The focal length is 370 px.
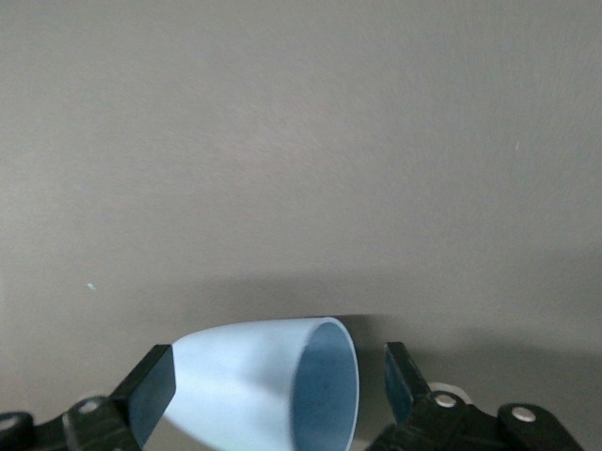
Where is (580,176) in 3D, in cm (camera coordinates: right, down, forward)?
(13.0, -2.5, 16.9)

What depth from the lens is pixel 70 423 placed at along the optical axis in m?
0.100

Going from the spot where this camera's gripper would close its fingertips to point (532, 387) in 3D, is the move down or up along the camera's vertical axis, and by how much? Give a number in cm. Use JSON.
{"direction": "down", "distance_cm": 1.9}

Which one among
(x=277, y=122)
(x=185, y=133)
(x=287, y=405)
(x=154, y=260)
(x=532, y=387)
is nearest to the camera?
(x=287, y=405)

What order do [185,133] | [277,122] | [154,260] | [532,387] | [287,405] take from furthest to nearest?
[154,260] > [185,133] > [277,122] > [532,387] > [287,405]

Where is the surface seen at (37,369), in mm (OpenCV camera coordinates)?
(-273, 144, 370)

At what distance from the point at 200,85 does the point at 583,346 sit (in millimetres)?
271

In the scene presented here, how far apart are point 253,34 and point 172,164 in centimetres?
10.8

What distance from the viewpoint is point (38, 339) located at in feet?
1.194

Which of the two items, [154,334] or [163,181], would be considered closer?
[163,181]

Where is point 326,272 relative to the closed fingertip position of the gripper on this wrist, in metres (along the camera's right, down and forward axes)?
(0.025, -0.035, 0.063)

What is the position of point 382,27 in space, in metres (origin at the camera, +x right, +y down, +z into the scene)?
(0.043, -0.111, 0.199)

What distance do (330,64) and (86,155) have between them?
0.735ft

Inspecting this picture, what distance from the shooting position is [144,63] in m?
0.271

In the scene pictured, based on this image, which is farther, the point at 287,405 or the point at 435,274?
the point at 435,274

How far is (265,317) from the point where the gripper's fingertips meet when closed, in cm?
8.7

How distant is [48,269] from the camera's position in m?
0.345

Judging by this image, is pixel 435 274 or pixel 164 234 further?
pixel 164 234

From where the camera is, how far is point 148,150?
0.278 m

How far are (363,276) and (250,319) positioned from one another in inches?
3.50

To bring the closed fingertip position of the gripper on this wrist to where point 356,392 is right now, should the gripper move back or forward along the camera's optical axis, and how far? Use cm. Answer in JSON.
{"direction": "forward", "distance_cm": 4.2}

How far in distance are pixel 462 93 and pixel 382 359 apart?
15.5cm

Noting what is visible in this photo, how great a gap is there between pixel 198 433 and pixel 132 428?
0.266ft

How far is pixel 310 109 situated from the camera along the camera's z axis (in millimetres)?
221

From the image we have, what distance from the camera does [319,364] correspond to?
21.7cm

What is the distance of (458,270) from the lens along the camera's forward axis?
0.196 meters

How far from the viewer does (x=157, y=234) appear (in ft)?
0.928
